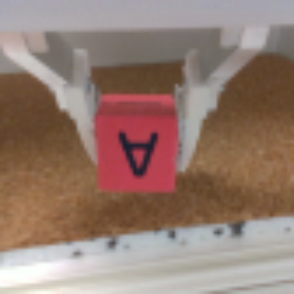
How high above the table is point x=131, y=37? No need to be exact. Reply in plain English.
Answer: Relative to the table, the height of point x=131, y=37 is 3 cm.
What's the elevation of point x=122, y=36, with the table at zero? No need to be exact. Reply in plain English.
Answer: Point x=122, y=36 is 3 cm above the table.
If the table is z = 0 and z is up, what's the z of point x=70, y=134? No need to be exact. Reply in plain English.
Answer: Point x=70, y=134 is 0 cm above the table.
